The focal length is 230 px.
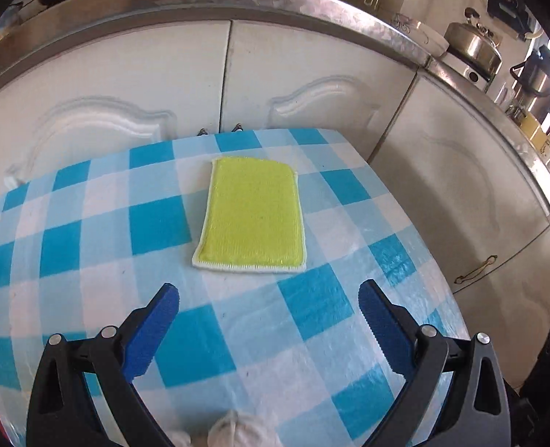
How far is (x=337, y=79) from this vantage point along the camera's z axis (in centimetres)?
31.1

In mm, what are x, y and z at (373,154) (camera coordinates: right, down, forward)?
(269, -186, 548)

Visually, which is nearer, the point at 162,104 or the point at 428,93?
the point at 162,104

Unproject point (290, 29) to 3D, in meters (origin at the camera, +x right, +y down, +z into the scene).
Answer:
(0.022, -0.251, 0.208)

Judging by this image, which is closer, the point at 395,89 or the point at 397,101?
the point at 395,89

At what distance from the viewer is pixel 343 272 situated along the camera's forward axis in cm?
19.9

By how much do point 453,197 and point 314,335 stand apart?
0.438 m

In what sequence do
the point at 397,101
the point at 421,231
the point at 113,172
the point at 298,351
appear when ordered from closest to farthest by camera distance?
the point at 298,351 → the point at 113,172 → the point at 397,101 → the point at 421,231

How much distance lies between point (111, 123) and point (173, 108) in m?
0.086

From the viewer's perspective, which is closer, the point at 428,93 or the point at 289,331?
the point at 289,331

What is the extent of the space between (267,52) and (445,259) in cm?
55.1

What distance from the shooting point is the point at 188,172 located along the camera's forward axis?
0.220 metres

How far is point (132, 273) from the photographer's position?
148 millimetres

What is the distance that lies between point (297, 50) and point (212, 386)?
0.380m

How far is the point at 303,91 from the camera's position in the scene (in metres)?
0.311

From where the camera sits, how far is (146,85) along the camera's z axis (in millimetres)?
195

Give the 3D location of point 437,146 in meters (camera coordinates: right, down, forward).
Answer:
(0.356, -0.166, 0.372)

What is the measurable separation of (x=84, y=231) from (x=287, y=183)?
205 mm

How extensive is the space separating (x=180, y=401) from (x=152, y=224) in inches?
5.82

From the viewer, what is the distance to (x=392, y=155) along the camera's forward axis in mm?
492

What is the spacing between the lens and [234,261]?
16.8 cm

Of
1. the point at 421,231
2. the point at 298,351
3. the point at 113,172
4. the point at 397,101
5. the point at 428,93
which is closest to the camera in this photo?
the point at 298,351

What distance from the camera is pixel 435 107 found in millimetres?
339
